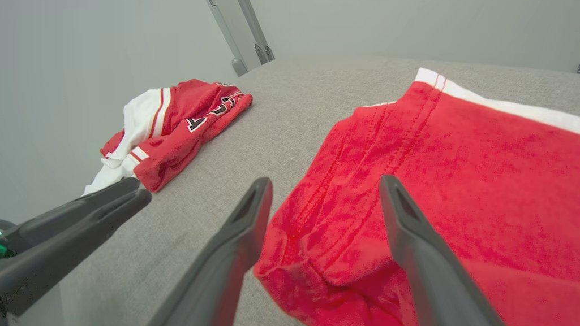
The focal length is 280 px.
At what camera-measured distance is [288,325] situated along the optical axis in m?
0.165

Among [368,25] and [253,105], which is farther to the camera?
[368,25]

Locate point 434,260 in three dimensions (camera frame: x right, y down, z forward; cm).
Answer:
(3.5, 2.4, 6.6)

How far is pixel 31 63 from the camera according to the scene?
80.8 centimetres

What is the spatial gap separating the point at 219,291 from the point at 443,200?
116mm

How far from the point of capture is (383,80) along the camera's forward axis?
35.1 cm

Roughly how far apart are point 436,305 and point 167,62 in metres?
1.129

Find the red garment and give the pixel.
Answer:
[492, 186]

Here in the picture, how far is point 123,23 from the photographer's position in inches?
35.46

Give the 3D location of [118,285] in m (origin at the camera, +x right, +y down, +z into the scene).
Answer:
(-0.147, 0.105, 0.251)

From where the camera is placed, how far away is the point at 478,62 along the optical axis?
0.562m

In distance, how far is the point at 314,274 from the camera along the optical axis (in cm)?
13.0

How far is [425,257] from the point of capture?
67 millimetres

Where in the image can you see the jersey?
(175, 124)

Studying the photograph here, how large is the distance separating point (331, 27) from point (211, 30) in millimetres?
489

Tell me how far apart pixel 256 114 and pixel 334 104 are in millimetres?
110

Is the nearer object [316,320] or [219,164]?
[316,320]

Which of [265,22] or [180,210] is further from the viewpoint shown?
[265,22]

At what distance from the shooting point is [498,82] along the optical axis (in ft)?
0.894
